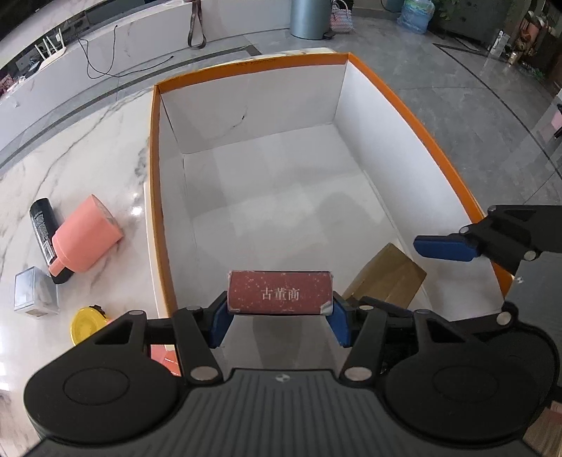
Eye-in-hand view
Q: Please provide the camera-relative position of the yellow lid as an (x, y, z) triple in meters, using the convention x right, y down, z forward.
A: (-0.190, 0.089, 0.192)
Q: What is the 3D position of the pink cup relative to the camera, given as x, y, z in meters with axes x right, y down, z forward?
A: (-0.192, 0.002, 0.206)
